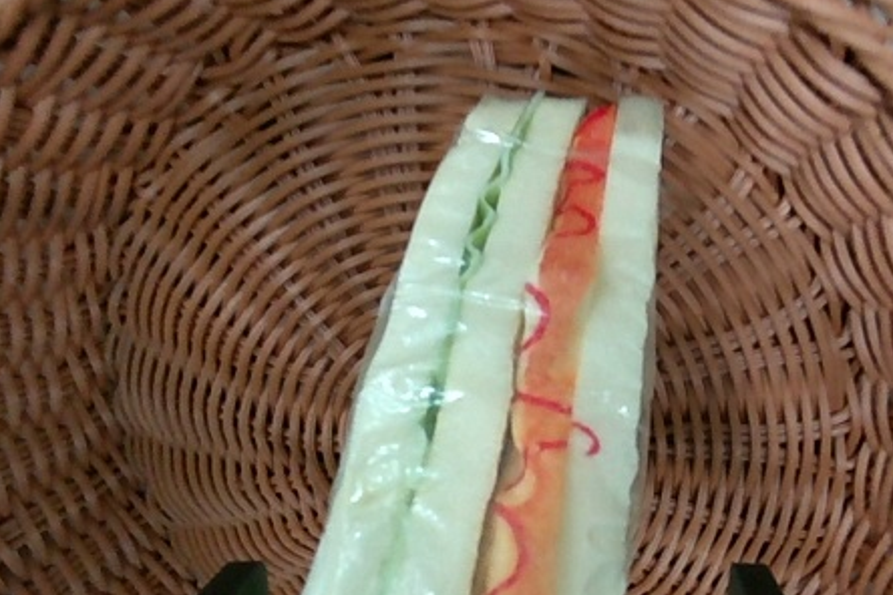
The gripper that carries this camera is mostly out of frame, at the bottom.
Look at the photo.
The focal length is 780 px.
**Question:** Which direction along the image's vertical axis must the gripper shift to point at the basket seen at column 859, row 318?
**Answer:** up

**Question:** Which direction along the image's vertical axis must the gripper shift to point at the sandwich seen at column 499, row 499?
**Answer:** up

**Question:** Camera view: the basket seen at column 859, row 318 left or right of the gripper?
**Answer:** right

